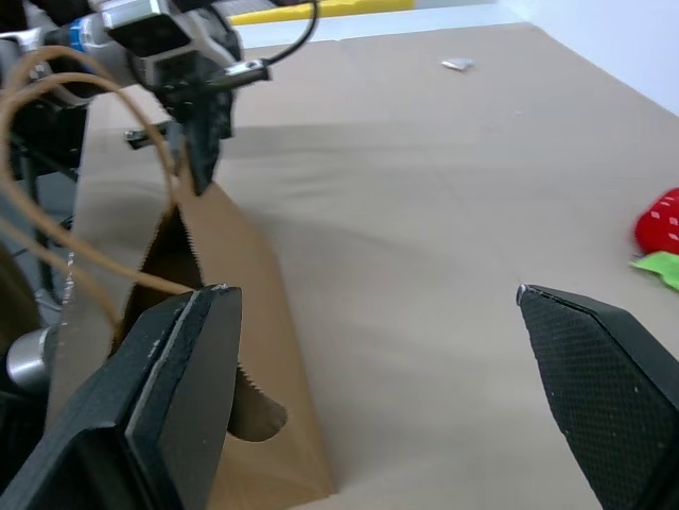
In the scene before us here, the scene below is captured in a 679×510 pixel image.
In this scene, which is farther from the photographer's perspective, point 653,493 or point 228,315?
point 228,315

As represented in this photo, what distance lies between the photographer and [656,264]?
0.341 m

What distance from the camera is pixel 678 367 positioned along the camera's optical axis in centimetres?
6.4

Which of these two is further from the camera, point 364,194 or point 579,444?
point 364,194

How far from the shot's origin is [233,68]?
282 mm

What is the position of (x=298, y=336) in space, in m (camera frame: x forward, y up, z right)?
(0.301, -0.059, -0.026)

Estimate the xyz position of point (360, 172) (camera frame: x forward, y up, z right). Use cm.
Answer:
(43.4, 8.5, 2.7)

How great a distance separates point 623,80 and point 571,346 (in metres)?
0.732

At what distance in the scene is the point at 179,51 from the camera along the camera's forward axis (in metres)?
0.261

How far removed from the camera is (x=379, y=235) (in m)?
0.375

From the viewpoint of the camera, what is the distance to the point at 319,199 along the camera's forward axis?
0.404 metres

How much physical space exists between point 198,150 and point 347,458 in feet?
0.688

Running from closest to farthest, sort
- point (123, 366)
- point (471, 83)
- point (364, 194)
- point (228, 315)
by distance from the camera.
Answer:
point (123, 366)
point (228, 315)
point (364, 194)
point (471, 83)

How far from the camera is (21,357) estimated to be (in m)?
0.333

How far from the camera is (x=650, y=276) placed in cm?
33.8

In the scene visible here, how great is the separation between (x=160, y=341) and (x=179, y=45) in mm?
247

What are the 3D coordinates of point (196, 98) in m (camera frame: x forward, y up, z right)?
(0.279, 0.105, -0.092)

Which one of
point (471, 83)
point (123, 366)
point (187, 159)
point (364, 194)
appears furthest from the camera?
point (471, 83)

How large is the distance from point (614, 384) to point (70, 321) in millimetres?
371

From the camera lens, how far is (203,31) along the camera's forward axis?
268 millimetres

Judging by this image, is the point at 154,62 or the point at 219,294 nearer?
the point at 219,294

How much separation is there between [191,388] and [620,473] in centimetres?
7.0

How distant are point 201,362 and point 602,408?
0.069 meters
